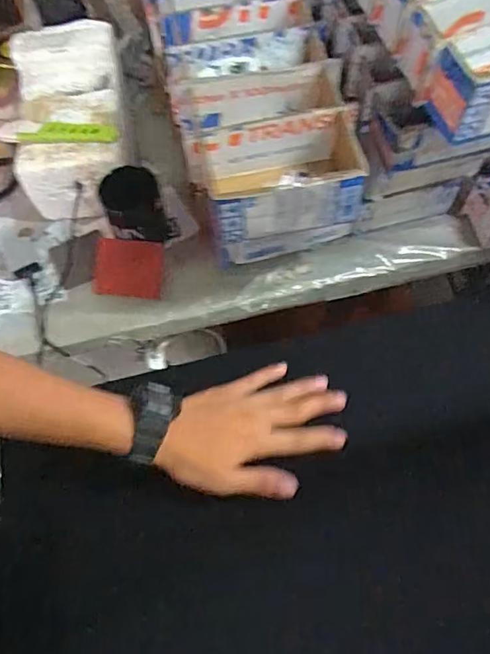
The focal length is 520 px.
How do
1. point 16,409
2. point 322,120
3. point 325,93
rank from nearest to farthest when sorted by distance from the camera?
point 16,409
point 322,120
point 325,93

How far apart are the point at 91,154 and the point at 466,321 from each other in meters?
0.529

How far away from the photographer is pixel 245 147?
1.825 feet

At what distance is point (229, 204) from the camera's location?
49.7cm

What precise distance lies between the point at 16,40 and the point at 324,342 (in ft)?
2.105

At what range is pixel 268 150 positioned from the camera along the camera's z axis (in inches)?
22.32

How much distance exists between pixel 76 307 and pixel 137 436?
1.119 feet

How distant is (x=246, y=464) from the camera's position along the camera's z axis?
0.457 meters

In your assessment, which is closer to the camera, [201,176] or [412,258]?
[201,176]

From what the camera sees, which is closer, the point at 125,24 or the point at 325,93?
the point at 325,93

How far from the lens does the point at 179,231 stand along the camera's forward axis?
0.759 meters

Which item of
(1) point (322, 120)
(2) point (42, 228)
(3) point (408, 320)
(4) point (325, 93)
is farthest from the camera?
(2) point (42, 228)

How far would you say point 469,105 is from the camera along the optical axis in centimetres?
44.9

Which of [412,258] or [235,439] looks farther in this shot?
[412,258]

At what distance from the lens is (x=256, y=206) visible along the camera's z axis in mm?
507

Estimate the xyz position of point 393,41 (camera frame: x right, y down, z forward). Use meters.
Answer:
(0.155, -0.297, 0.534)

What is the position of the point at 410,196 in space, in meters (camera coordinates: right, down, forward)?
(0.223, -0.176, 0.692)

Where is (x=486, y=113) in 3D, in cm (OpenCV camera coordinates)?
(21.8, -19.3, 46.3)

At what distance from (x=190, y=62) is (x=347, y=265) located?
0.329m

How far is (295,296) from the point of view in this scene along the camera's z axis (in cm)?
71.6

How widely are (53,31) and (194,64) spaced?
0.973 feet

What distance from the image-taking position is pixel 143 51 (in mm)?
921

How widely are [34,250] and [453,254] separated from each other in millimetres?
596
